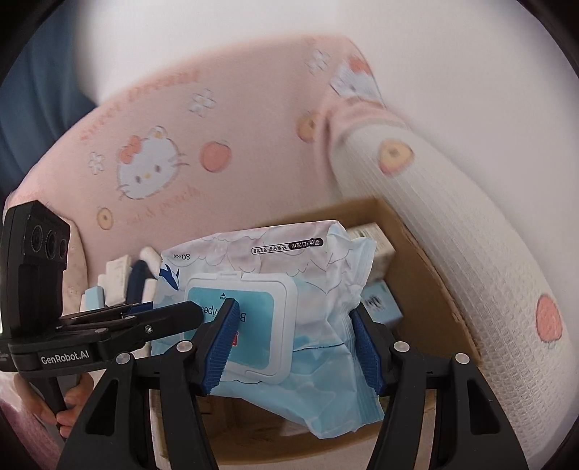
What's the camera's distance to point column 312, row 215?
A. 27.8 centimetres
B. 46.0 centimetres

A

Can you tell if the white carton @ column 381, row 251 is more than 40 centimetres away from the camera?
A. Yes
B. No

B

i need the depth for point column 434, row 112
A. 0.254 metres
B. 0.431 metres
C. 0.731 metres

A

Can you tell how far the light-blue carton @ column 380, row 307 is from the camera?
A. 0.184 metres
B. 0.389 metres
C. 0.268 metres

C

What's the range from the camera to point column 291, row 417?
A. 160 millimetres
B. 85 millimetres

B

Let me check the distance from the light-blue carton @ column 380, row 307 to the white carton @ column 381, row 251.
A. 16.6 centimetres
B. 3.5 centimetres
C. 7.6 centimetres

C

